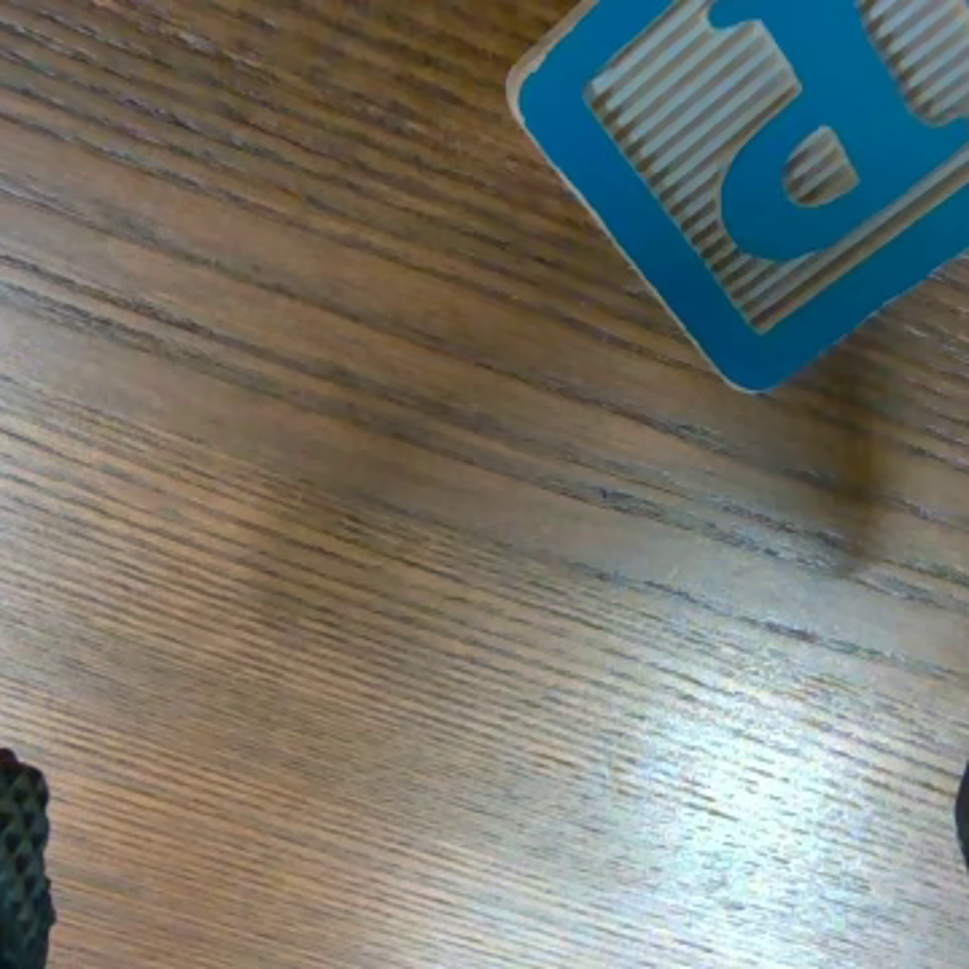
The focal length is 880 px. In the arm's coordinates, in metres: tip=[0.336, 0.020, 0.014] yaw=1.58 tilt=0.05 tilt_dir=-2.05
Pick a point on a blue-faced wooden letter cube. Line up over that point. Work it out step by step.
Blue-faced wooden letter cube: at (800, 144)
Where the gripper would land: (477, 662)
Offset right in the picture ≈ 0.024 m
Offset up in the picture ≈ 0.067 m
Picture right, in the arm's axes = (cos(yaw), sin(yaw)) = (cos(1.58), sin(1.58)) = (-0.009, 1.000)
Picture up, in the arm's axes = (-sin(yaw), cos(yaw)) = (-1.000, -0.009)
Move = offset right · picture right + offset up · picture up = 0.024 · (-0.009, 1.000) + 0.067 · (-1.000, -0.009) = (-0.067, 0.023) m
Target = tip + move = (0.336, 0.020) + (-0.067, 0.023) = (0.269, 0.043) m
Distance to move = √((-0.067)² + 0.023²) = 0.071 m
Lined up before the move (within 0.02 m)? 0.071 ≥ 0.02, so no
